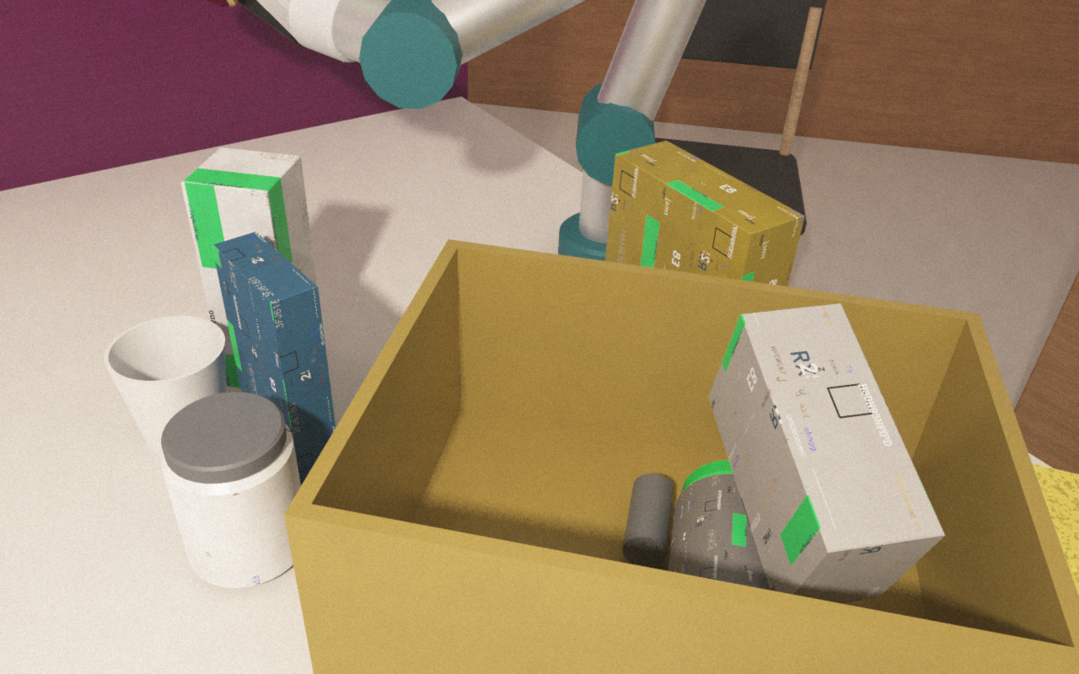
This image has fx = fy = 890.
Judging from the image, how far is the cylinder at pixel x=648, y=521 from the cup at pixel x=163, y=361? [metres] Return JSON.
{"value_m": 0.425}
Tell me the distance from the viewpoint to the cylinder at pixel x=648, y=521. [metres] Return JSON.
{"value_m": 0.649}
Which is closest to the camera between the spot at pixel x=601, y=355 and the box at pixel x=818, y=457? Return JSON.
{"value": "box at pixel x=818, y=457"}
Give the depth of the cup at pixel x=163, y=361 relative to the camera. [metres] Return JSON.
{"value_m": 0.749}
Quick one: the spot at pixel x=717, y=62 nearer the lens than the spot at pixel x=120, y=278? Return JSON.
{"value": false}
